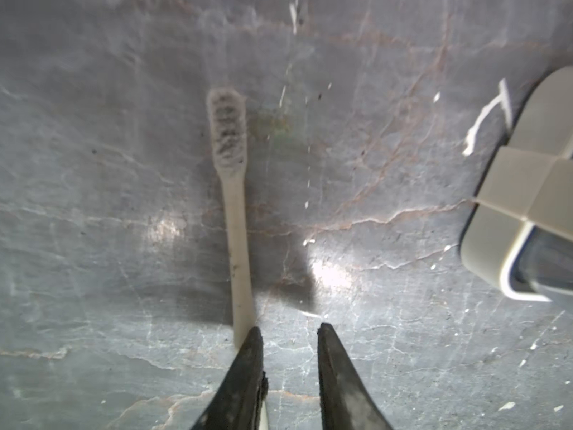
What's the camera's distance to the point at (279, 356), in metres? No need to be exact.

Close to 0.12 m.

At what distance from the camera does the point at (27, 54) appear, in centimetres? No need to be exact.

Somewhere near 6 cm.

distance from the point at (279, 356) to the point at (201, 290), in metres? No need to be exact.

Straight line: 0.05 m.

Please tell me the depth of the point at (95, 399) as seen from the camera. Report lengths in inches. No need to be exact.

4 in from the camera.

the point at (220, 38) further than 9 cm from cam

no

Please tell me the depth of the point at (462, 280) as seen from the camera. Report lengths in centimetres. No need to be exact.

It's roughly 12 cm from the lens.

